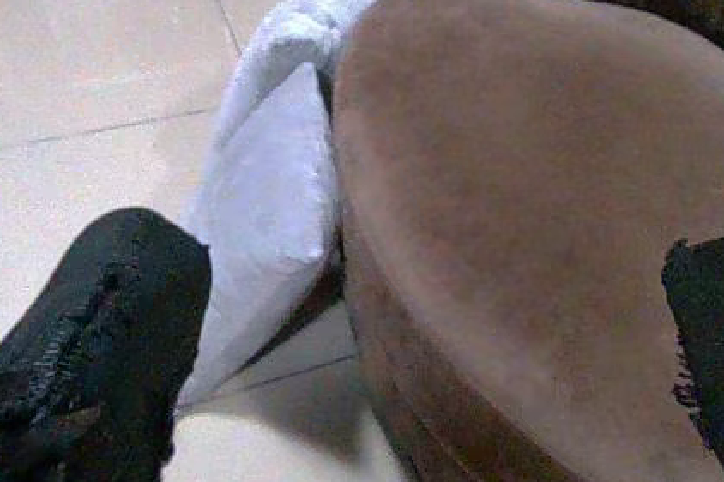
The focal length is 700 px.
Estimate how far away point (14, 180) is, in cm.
113.0
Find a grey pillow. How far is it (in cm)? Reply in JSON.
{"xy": [266, 174], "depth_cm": 70.6}
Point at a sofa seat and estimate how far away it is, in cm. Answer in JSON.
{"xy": [575, 234], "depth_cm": 58.0}
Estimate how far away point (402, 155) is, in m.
0.648
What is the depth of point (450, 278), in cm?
56.1
